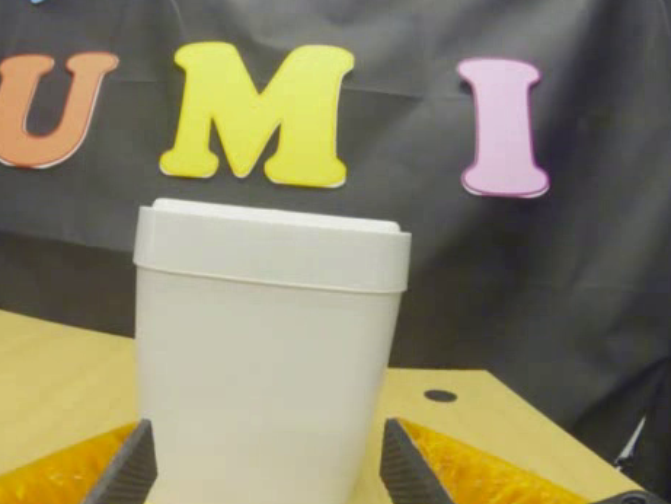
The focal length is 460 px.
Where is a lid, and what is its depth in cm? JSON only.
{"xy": [294, 249], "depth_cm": 29.3}
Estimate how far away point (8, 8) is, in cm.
91.4
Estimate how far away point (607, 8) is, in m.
0.713
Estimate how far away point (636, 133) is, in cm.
70.9
